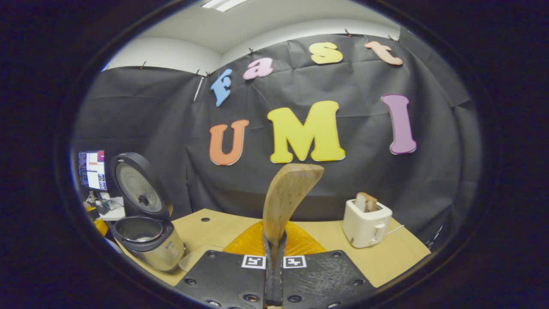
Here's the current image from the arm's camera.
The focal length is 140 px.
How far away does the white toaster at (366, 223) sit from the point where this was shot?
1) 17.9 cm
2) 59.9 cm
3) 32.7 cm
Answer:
3
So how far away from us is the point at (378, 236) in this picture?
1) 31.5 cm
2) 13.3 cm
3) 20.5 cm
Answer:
1
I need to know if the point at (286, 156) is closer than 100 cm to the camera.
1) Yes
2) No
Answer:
1
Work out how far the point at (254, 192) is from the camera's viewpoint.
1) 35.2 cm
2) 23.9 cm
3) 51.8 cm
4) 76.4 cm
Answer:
4
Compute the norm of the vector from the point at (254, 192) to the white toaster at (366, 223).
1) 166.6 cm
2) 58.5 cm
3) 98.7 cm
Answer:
2
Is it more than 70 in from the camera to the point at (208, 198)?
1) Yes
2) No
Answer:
2
